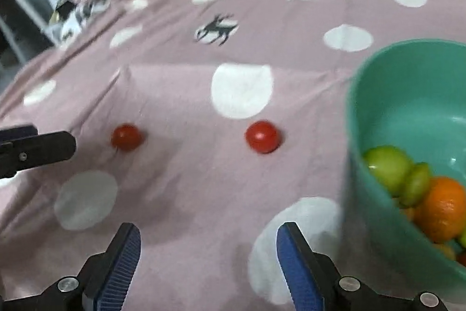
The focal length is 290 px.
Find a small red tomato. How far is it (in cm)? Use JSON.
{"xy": [262, 136], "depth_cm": 23.2}
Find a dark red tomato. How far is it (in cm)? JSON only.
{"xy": [127, 138], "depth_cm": 28.2}
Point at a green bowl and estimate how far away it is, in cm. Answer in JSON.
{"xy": [426, 98], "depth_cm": 20.1}
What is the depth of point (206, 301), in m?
0.164
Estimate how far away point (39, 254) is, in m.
0.218
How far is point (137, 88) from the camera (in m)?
0.340
